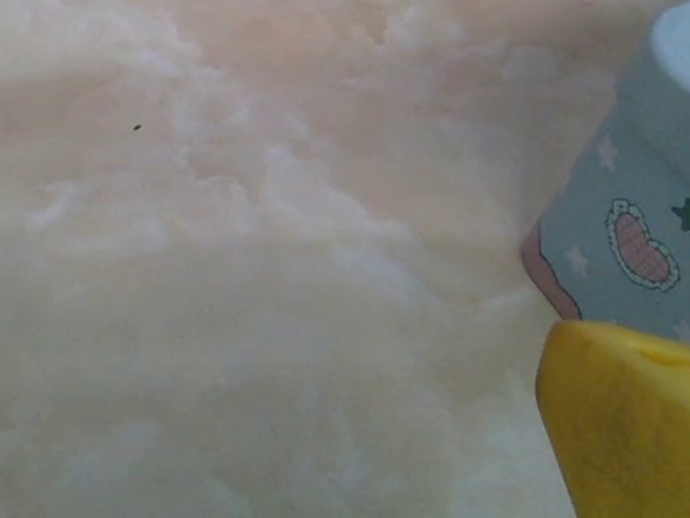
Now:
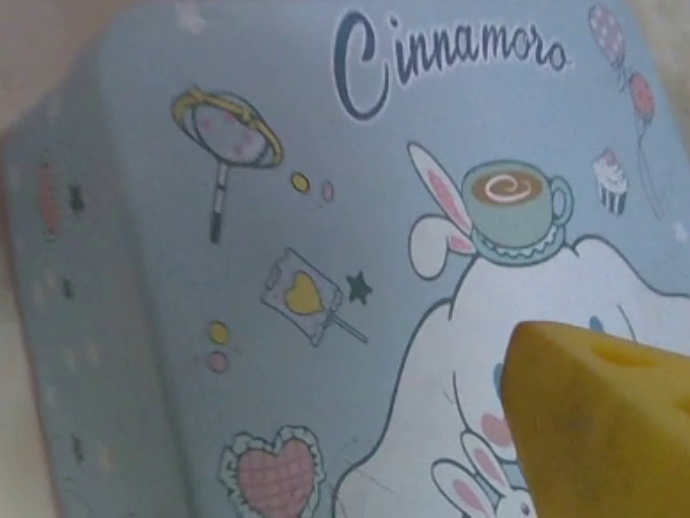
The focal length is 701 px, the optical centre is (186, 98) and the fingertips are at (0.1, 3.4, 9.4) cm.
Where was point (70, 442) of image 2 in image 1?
out of view
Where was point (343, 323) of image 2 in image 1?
out of view
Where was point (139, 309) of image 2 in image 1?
out of view
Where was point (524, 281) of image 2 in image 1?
out of view
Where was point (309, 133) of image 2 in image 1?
out of view
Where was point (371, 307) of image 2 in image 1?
out of view
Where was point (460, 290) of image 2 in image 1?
out of view
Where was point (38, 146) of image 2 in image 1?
[600, 203]
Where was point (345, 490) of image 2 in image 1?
out of view
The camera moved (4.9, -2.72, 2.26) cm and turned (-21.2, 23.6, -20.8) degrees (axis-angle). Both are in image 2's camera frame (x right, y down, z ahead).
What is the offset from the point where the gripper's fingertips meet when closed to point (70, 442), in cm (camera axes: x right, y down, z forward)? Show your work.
Match in image 1: out of view, so can't triangulate
Estimated depth: about 14.8 cm
Right of the camera = (x - centre x) * depth / focal length = (70 - 186) * 14.8 / 701 = -2.4 cm
Down from the camera = (y - centre y) * depth / focal length = (442 - 98) * 14.8 / 701 = 7.3 cm
Offset = (right, down, depth) - fingertips = (-2.4, 7.3, 14.8) - (0.1, 3.4, 9.4) = (-2.5, 3.9, 5.4) cm
Would closing now pinch that exact spot? no
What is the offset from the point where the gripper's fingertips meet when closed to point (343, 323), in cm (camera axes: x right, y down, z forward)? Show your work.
Match in image 1: out of view, so can't triangulate
Estimated depth: about 12.2 cm
Right of the camera = (x - centre x) * depth / focal length = (343 - 186) * 12.2 / 701 = 2.7 cm
Down from the camera = (y - centre y) * depth / focal length = (323 - 98) * 12.2 / 701 = 3.9 cm
Offset = (right, down, depth) - fingertips = (2.7, 3.9, 12.2) - (0.1, 3.4, 9.4) = (2.6, 0.5, 2.8) cm
Would closing now pinch that exact spot? no
